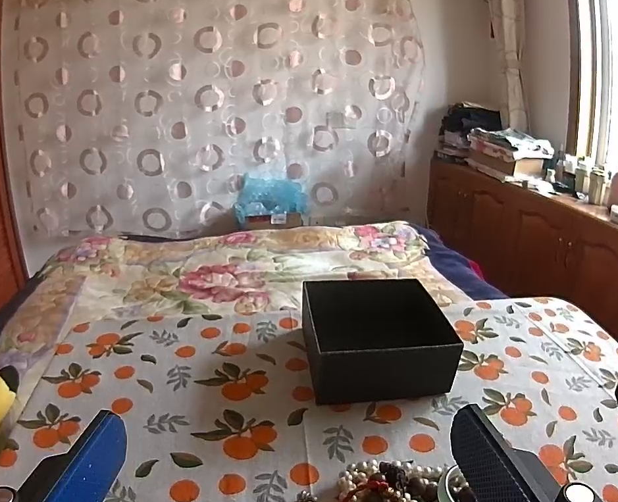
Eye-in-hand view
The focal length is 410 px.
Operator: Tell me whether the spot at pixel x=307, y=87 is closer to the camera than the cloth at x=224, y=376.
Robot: No
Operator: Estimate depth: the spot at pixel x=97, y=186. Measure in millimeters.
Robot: Approximately 1952 mm.
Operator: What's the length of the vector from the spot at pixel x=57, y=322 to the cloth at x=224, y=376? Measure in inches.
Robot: Around 28.4 in, point to point.
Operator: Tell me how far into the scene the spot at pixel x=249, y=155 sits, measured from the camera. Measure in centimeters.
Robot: Estimated at 214.7 cm.
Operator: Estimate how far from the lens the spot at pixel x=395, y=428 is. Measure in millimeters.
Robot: The camera is 304 mm from the spot at pixel x=395, y=428.
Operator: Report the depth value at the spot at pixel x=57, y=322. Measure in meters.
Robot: The depth is 0.842 m.
